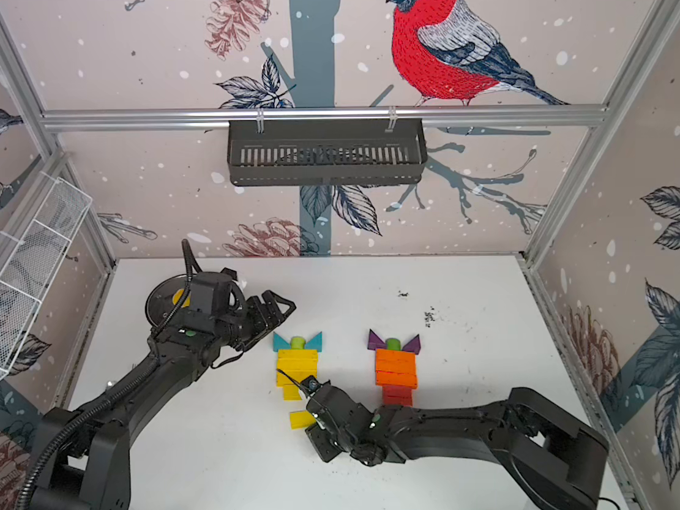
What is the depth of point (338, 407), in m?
0.704
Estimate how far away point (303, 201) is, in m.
1.147
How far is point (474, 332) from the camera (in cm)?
107.5
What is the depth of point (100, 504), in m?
0.439
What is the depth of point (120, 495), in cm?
47.2
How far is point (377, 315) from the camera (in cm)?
110.5
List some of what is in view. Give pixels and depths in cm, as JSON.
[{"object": "white wire basket", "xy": [7, 310], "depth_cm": 84.3}]
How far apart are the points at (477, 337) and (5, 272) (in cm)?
98.7
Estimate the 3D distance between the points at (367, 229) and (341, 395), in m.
0.626
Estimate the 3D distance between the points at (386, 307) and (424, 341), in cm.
12.9
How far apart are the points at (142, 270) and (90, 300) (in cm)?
15.9
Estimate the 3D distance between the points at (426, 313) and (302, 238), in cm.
39.0
